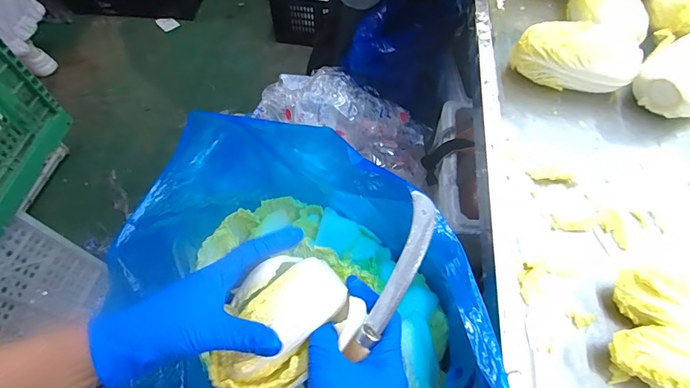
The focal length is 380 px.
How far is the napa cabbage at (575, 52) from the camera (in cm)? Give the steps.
Opposite edges: (511, 50), (642, 61)
Actual size ≈ 16.6 cm
Size in pixels = √((642 - 511)² + (61 - 50)²) = 131 px
Distance from the camera = focal length · actual size / size in pixels = 380 · 16.6 / 131 = 48.2 cm
